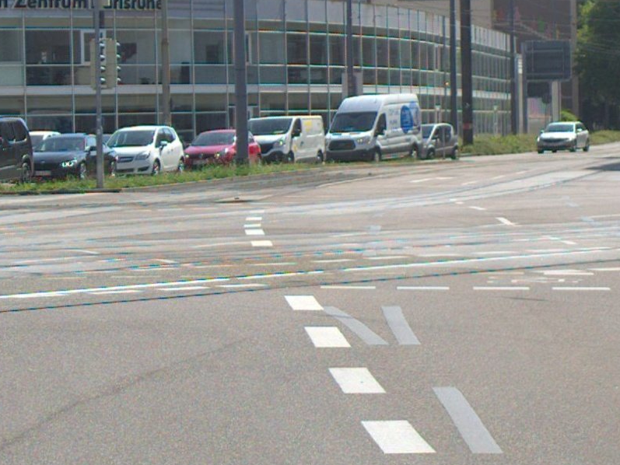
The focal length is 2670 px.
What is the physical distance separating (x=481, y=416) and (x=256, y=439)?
164 cm

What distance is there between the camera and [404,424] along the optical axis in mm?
14392

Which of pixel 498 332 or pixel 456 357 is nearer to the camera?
pixel 456 357

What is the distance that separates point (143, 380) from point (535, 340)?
3816 mm

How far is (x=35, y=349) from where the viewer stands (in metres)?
18.6

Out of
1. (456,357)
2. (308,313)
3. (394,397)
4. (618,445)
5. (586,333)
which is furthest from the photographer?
(308,313)

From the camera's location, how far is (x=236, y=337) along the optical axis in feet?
63.8

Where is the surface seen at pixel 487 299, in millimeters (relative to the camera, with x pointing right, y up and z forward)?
(1496, -566, 22719)

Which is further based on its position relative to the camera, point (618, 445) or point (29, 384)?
point (29, 384)

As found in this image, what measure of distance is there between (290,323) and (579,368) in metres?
3.52

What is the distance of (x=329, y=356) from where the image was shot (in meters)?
18.2

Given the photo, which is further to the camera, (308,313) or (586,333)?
(308,313)

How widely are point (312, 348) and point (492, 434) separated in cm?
495

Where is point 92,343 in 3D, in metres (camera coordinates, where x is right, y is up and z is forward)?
(-1.54, -0.79, 18.95)

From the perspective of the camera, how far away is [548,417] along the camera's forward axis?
1468 cm

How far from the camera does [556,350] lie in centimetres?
1863

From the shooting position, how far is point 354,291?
23635 millimetres

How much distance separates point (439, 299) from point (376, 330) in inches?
115

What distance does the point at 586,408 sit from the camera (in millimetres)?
15133

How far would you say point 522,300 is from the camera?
74.7 ft

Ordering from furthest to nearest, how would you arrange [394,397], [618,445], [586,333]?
1. [586,333]
2. [394,397]
3. [618,445]

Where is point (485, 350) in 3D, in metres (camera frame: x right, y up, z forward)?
(1.22, -0.81, 18.70)

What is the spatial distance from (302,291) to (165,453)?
10.6m
